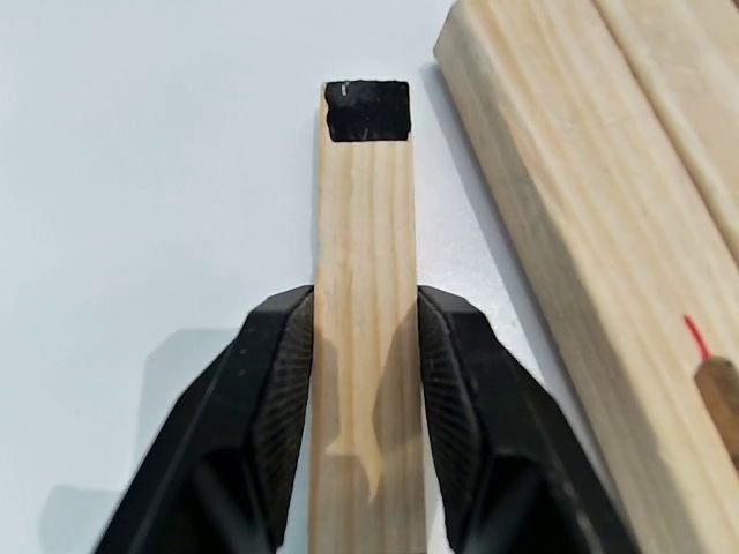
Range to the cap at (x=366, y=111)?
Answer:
4.1 in
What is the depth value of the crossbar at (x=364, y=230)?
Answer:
3.9 in
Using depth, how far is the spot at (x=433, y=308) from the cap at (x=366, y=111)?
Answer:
2.5 in
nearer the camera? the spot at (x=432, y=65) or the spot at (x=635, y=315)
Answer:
The spot at (x=635, y=315)
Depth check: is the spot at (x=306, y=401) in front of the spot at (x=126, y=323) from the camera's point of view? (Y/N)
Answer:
Y
